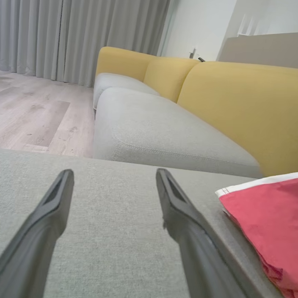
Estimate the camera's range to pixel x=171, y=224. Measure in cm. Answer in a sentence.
In this image, the depth of pixel x=171, y=224 is roughly 8.5 centimeters.

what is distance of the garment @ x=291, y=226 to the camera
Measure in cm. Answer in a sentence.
The camera sees the garment @ x=291, y=226 at a depth of 26.1 centimeters.

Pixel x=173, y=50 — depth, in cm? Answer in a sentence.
From the viewpoint of this photo, pixel x=173, y=50 is 287.1 centimeters away.

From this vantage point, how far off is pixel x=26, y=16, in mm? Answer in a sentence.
Looking through the camera, pixel x=26, y=16 is about 2855 millimeters away.

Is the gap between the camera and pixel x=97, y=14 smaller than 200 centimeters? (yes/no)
no

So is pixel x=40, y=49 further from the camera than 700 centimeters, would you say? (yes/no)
no

